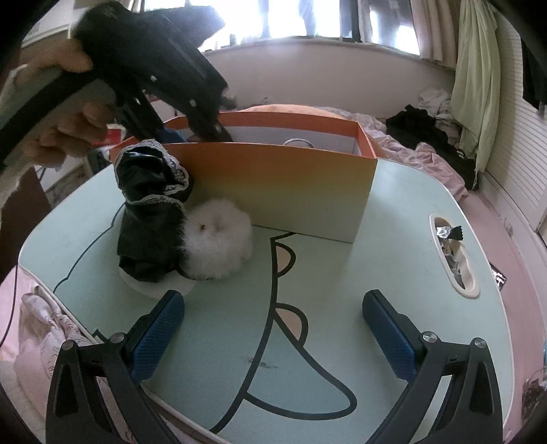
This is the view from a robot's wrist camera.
nearer the camera, the pale green table @ (403, 239) or the white pompom @ (215, 246)	The white pompom
the white pompom @ (215, 246) real width	44 millimetres
line length the white pompom @ (215, 246) to the pale green table @ (403, 239)	150 millimetres
